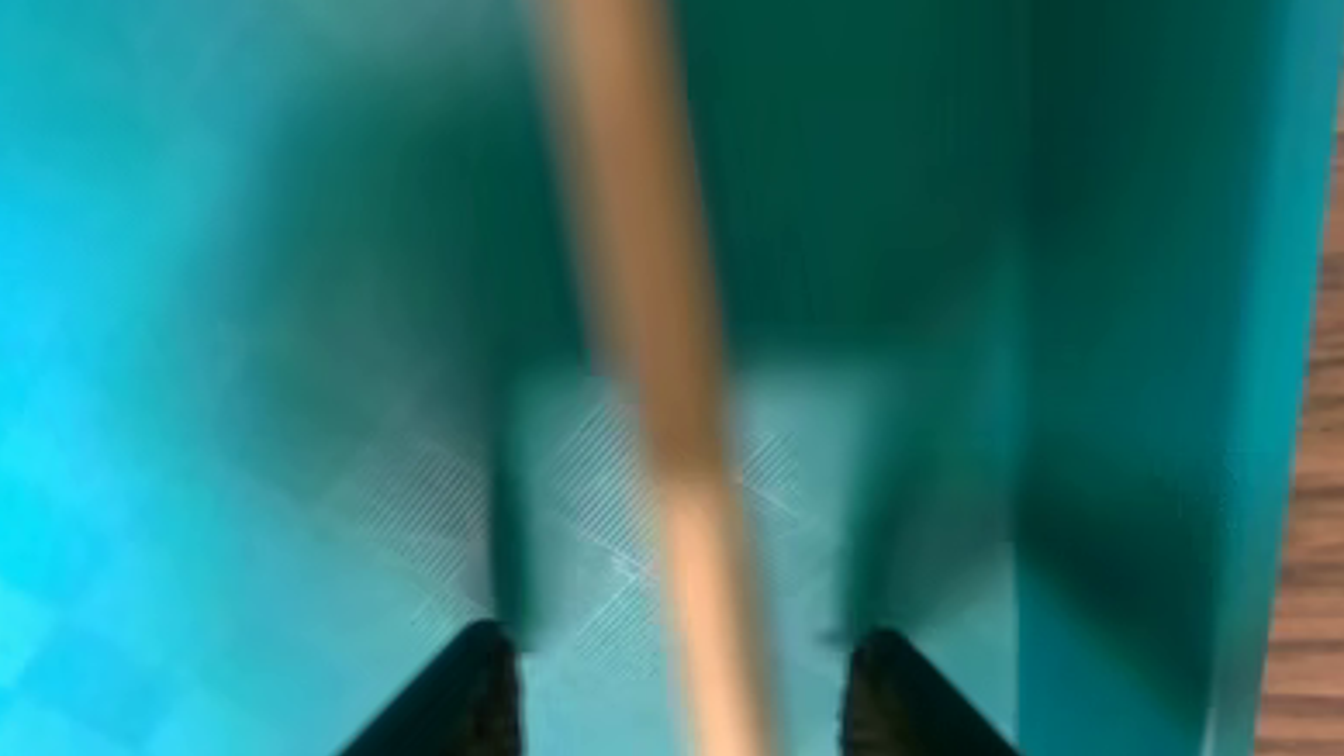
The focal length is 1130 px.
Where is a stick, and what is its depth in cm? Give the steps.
Pixel: (616, 177)
Endpoints: (584, 288), (710, 268)
Size in the image = √((710 − 584)² + (288 − 268)²) = 128 px
Real size ≈ 1.0 cm
Distance = focal length × real size / size in the image = 1130 × 1.0 / 128 = 8.8 cm
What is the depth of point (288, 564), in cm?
10.2
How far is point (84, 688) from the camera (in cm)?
10.7
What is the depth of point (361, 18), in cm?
8.1
